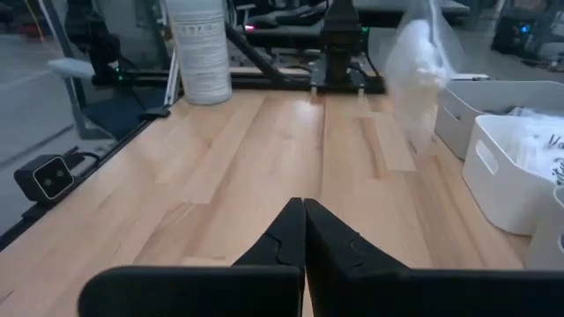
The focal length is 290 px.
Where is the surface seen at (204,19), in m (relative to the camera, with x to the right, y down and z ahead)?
(-0.140, -0.265, 0.534)

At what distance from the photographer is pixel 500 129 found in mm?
360

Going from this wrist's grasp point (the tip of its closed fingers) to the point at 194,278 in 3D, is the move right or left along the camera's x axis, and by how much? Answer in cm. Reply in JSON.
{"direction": "left", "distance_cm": 2.1}

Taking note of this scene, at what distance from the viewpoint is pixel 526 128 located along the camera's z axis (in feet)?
1.136

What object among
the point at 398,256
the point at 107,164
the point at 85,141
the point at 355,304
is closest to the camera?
the point at 355,304

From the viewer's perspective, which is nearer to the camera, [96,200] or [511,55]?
[96,200]

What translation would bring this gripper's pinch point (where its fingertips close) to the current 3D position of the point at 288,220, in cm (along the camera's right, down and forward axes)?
(-0.8, -0.1, -2.6)

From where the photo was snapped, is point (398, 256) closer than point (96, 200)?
Yes

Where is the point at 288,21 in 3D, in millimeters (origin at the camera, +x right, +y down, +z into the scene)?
(35, -534, 1091)

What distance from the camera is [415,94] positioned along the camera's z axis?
241mm

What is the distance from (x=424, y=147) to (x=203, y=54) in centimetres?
44.2

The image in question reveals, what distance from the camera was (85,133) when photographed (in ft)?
4.322

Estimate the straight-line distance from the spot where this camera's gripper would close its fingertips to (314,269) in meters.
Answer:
0.030

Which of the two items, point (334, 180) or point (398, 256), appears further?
point (334, 180)

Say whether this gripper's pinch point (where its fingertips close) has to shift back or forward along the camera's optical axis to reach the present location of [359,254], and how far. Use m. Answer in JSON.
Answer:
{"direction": "back", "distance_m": 0.045}

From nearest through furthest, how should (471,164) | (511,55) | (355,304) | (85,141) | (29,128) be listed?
(355,304), (471,164), (85,141), (29,128), (511,55)

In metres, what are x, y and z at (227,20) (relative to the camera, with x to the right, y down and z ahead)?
(-0.110, -0.297, 0.603)

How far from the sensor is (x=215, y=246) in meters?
0.302

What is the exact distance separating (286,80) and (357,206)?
42.0 centimetres

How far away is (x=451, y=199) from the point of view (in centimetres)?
35.5

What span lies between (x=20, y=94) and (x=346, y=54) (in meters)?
3.779

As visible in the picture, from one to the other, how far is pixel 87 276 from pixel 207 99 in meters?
0.421

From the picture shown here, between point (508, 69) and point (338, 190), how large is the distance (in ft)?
14.816

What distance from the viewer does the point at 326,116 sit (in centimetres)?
56.5

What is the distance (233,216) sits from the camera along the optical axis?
33.9 cm

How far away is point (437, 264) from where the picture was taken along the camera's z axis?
27.7cm

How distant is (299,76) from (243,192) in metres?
0.439
